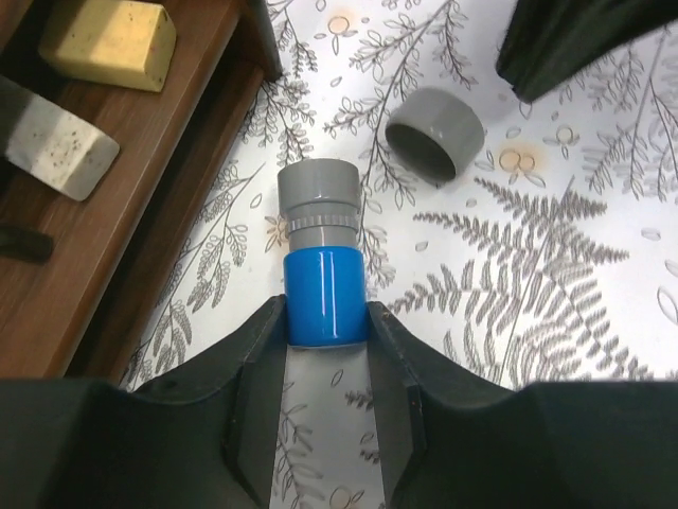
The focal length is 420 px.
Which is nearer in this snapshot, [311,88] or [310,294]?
[310,294]

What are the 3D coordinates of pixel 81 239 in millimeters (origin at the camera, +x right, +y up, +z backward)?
(-73, 6, -120)

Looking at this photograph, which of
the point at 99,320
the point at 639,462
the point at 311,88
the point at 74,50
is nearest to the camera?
the point at 639,462

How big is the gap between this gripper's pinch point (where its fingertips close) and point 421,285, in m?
0.036

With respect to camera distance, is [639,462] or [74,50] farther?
[74,50]

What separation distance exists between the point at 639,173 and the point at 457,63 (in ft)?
0.272

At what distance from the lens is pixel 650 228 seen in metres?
0.152

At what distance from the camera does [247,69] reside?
16.6 centimetres

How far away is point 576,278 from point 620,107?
0.072m

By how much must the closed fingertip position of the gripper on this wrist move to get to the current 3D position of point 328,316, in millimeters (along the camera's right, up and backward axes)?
(1, 0, 20)

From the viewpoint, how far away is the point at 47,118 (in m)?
0.114

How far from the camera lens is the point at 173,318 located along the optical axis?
0.523 ft

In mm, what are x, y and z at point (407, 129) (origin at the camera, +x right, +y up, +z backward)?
(28, 46, -149)

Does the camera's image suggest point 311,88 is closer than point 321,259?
No

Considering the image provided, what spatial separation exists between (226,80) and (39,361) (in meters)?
0.118

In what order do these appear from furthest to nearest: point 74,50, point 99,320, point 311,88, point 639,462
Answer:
point 311,88
point 99,320
point 74,50
point 639,462

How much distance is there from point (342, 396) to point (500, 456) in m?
0.110

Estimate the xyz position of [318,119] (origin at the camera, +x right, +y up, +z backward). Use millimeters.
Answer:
(-5, 57, -172)

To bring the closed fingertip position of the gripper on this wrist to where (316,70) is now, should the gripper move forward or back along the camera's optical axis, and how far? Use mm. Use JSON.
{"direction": "forward", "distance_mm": 27}

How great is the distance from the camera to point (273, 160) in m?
0.170

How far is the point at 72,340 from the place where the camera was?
0.117m

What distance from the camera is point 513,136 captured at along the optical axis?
16.4 centimetres

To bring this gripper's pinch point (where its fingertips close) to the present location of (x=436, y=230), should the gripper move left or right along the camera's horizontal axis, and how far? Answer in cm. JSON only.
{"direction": "right", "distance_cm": 4.2}

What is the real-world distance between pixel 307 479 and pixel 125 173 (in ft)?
0.385

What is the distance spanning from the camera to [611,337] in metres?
0.146

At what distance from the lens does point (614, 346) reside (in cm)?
14.5

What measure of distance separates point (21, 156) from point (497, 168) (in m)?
0.158
